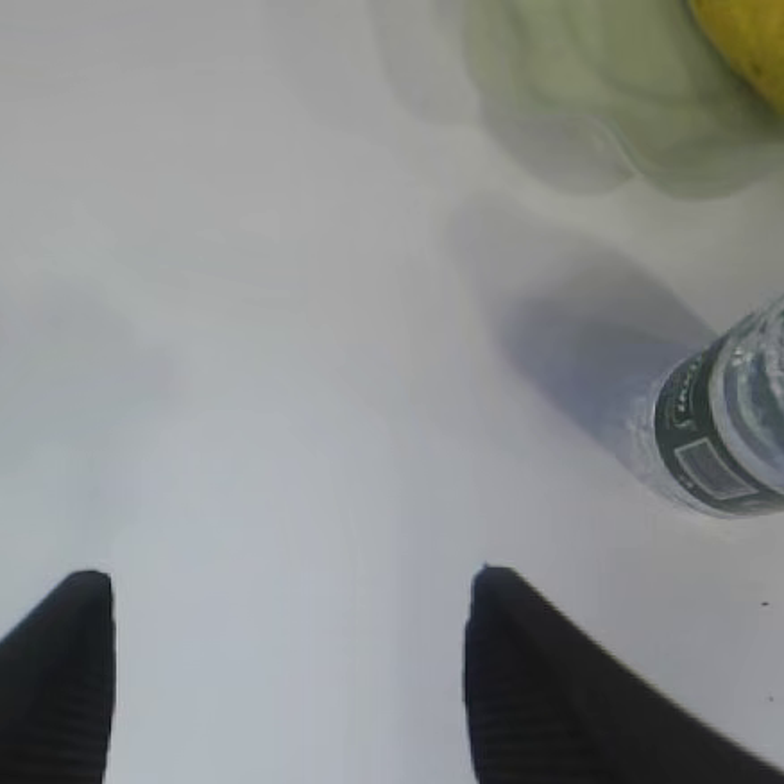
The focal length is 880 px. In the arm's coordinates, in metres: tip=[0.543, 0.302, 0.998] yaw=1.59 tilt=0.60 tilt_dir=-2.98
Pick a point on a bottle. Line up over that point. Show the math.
Bottle: at (740, 434)
Where the gripper would land: (334, 615)
Gap right in the image ≈ 0.113 m
Gap up in the image ≈ 0.052 m
Image right, in the arm's axes = (cos(yaw), sin(yaw)) = (cos(1.59), sin(1.59)) = (-0.019, 1.000)
Image up, in the arm's axes = (-sin(yaw), cos(yaw)) = (-1.000, -0.019)
Move = gap right · image right + gap up · image up = 0.113 · (-0.019, 1.000) + 0.052 · (-1.000, -0.019) = (-0.054, 0.112) m
Target = tip + move = (0.543, 0.302) + (-0.054, 0.112) = (0.489, 0.414) m
Length of the move = √((-0.054)² + 0.112²) = 0.124 m
Lined up before the move (within 0.02 m)? 0.124 ≥ 0.02, so no
